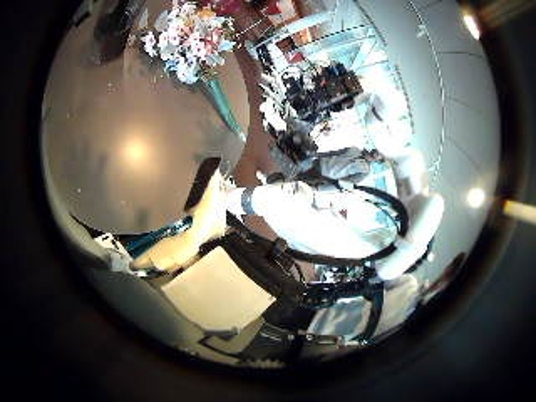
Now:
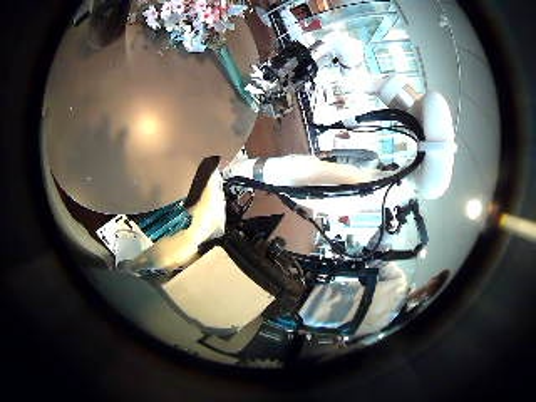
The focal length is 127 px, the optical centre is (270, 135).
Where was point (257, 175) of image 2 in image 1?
[245, 202]
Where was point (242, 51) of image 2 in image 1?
[230, 83]
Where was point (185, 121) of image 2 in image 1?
[174, 148]
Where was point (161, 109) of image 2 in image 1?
[152, 134]
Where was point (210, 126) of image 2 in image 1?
[198, 154]
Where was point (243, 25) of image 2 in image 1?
[232, 60]
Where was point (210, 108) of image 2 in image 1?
[198, 136]
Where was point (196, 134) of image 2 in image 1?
[185, 162]
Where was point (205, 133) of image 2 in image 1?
[193, 160]
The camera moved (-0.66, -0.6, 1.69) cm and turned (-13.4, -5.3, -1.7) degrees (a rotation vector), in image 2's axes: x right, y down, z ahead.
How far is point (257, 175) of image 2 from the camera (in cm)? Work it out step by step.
Match in image 1: (245, 202)
Lens distortion: small
With the camera's turn undone = (245, 202) rotated by (13.4, 5.3, 1.7) degrees = (257, 167)
Parallax in y = 167 - 175 = -8 px, too small to triangulate
Depth: about 36.9 cm
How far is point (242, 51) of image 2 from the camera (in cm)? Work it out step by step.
Match in image 1: (230, 83)
Lens distortion: too large to triangulate
Depth: about 46.2 cm
